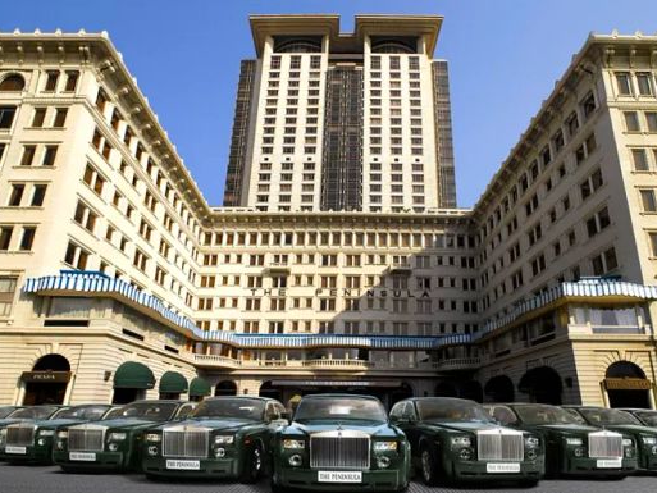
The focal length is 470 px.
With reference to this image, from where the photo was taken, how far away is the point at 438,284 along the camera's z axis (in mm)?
54462

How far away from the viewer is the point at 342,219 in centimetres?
5741

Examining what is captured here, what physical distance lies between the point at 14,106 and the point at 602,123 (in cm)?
4097

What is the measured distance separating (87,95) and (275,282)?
28.4 meters

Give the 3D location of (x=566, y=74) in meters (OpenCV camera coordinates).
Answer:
(17.85, -12.84, 35.03)

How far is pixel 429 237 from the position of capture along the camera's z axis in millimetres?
56603

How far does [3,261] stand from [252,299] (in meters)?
27.7

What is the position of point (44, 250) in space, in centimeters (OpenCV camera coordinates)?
(-1718, 24, 2905)

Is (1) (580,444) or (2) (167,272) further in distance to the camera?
(2) (167,272)

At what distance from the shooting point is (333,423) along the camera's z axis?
8.93 m

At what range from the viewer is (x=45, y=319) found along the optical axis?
2858 cm

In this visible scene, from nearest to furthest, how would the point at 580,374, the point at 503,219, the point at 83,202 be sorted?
the point at 580,374, the point at 83,202, the point at 503,219

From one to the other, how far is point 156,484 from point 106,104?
3368 cm

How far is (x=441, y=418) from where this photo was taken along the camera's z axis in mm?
10412

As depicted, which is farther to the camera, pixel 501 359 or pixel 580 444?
pixel 501 359

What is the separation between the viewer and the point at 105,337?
93.6ft

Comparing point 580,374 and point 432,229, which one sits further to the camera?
point 432,229

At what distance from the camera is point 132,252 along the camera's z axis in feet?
125

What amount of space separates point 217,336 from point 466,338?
24254 millimetres

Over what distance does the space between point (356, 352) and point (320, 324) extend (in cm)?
598

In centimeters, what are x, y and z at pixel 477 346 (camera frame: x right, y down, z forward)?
(1439, 967, 4545)

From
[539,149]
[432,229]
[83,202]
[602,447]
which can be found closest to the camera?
[602,447]

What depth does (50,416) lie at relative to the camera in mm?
13262
